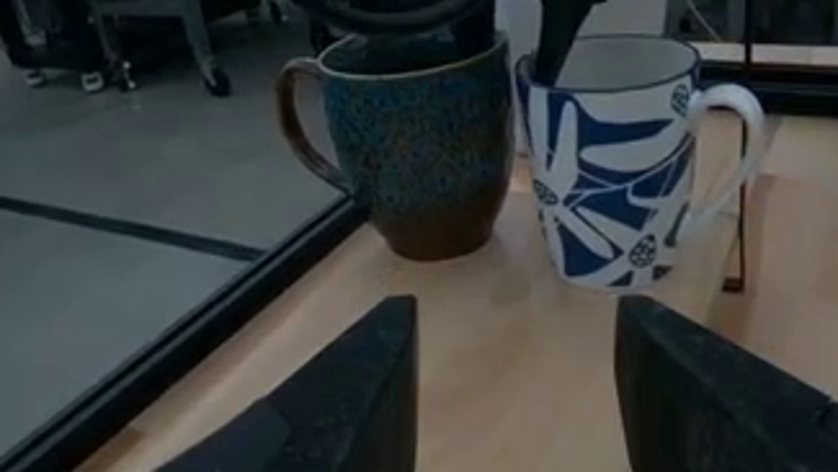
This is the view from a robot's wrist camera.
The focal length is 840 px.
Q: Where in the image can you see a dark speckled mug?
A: x=406, y=145
